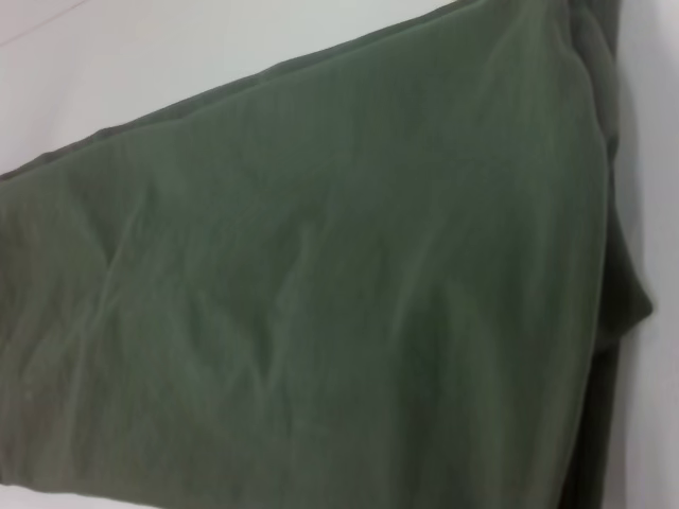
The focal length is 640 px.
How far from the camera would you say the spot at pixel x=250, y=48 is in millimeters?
Around 389 millimetres

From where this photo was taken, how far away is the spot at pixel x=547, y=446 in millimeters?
Around 212 millimetres

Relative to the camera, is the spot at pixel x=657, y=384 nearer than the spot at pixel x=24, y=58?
Yes

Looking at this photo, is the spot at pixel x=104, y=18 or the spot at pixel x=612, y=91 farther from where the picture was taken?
The spot at pixel x=104, y=18

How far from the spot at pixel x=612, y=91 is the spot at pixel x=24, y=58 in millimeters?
Around 533 millimetres

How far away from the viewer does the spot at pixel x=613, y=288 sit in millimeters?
Around 220 millimetres

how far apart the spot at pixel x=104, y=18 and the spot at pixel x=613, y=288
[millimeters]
Around 456 millimetres

